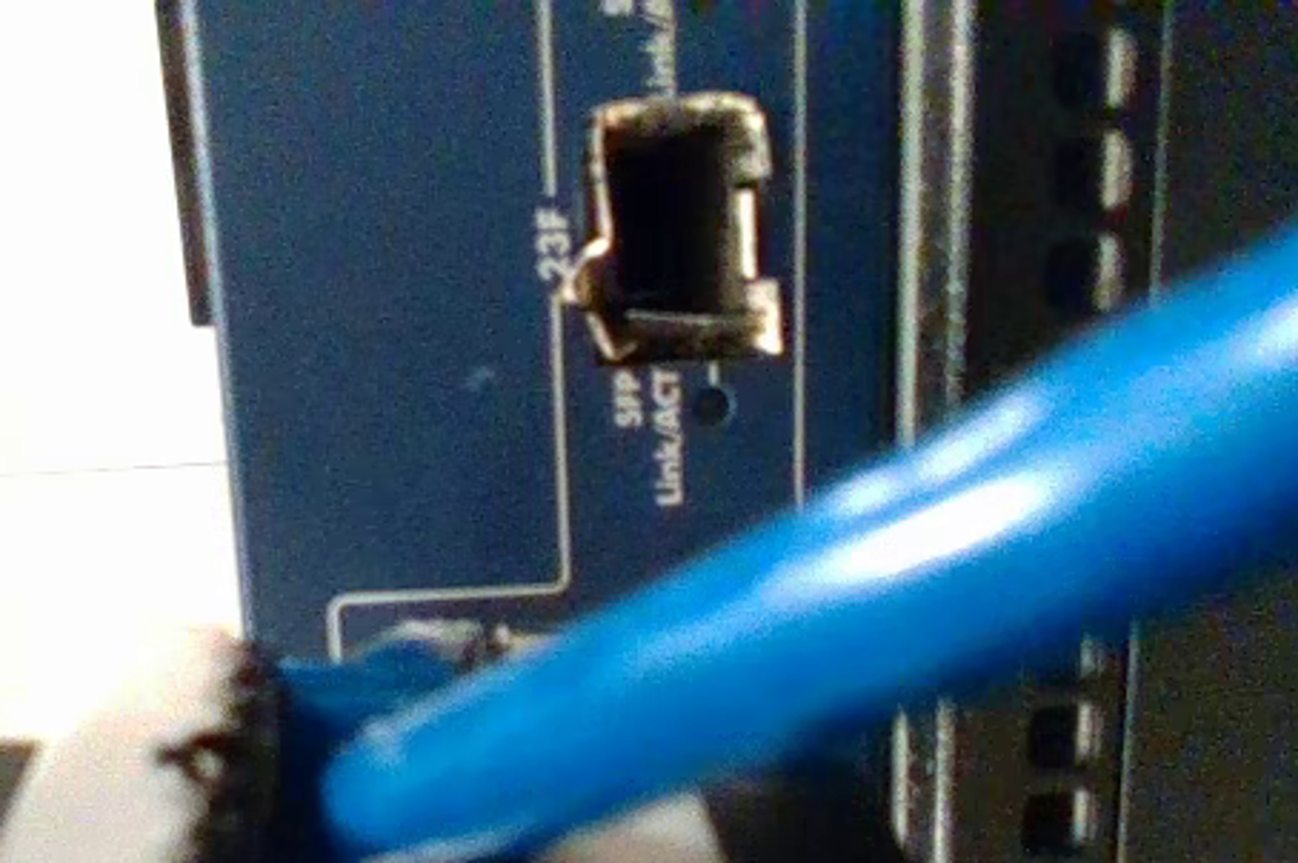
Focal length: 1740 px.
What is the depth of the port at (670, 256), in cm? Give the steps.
Real span ≈ 1.7 cm
Opposite edges: (661, 98), (677, 357)
Span in pixels = √((677 − 661)² + (357 − 98)²) = 259 px
Distance = focal length × real span ÷ span in pixels = 1740 × 1.7 ÷ 259 = 11.4 cm
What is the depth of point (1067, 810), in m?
0.116
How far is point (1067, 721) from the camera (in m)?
0.114
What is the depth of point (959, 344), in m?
0.107
